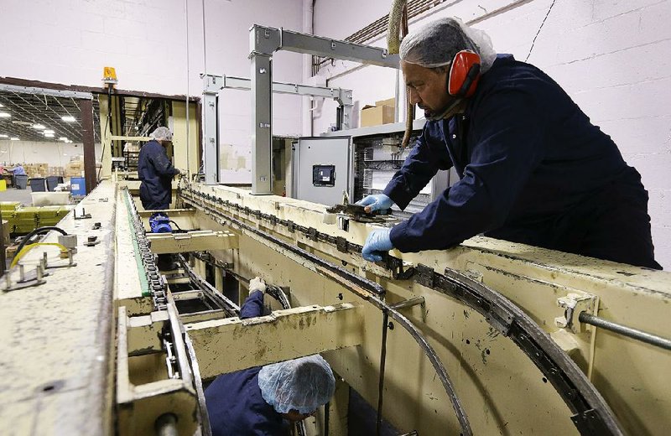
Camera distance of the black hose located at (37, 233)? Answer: approximately 89.1 in
